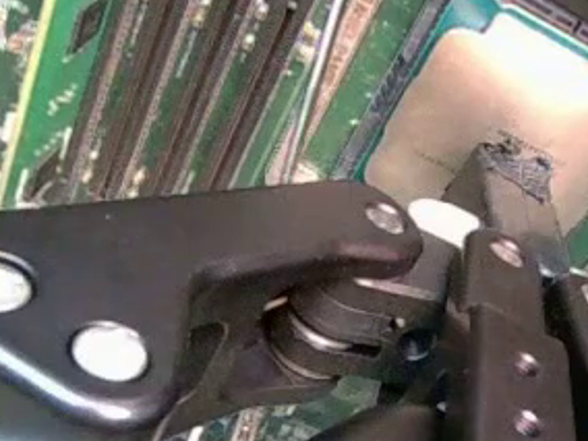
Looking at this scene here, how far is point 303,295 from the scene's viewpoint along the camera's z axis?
10.9 centimetres

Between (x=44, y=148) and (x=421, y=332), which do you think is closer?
(x=421, y=332)

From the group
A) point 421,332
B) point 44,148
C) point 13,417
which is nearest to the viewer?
point 13,417

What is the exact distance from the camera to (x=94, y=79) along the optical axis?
16.7 cm

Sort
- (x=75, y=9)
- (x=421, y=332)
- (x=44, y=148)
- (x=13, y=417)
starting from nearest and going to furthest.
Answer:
(x=13, y=417)
(x=421, y=332)
(x=75, y=9)
(x=44, y=148)

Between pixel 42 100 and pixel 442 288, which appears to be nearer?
pixel 442 288

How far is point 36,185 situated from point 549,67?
10.0cm

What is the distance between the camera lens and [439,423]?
0.274 ft

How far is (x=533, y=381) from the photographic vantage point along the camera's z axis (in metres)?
0.087

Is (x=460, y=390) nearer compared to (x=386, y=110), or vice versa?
(x=460, y=390)

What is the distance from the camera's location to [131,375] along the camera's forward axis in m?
0.072

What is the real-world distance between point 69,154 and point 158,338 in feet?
0.355

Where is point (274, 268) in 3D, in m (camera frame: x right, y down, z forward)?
(-0.002, 0.005, 0.096)

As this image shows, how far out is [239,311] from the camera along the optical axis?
9.8 centimetres

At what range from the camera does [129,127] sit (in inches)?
6.85

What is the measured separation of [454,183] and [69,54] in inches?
2.82

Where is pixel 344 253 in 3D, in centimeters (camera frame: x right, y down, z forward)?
(0.7, 0.4, 10.3)

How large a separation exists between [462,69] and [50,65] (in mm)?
70

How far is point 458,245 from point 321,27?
2.19 inches

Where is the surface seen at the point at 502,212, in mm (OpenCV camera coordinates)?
(34, -1, 132)

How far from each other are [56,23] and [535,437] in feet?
0.323

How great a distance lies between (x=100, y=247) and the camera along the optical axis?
0.280 ft

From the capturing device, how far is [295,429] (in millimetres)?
221
